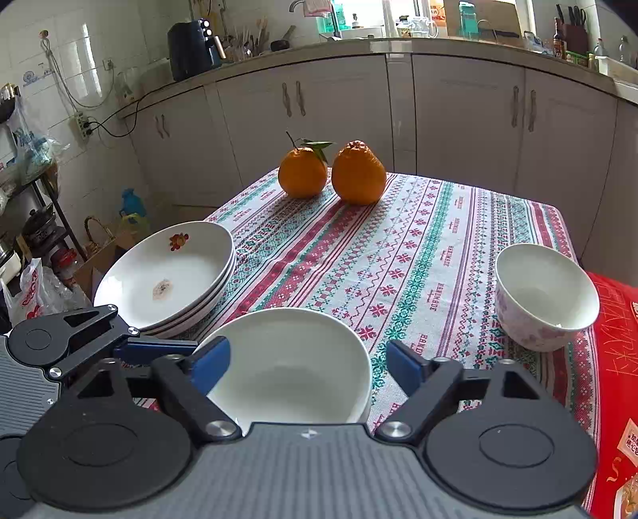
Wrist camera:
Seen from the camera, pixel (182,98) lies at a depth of 118.3 cm.
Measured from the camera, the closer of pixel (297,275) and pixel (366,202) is pixel (297,275).
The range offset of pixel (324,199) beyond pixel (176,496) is 42.9 cm.
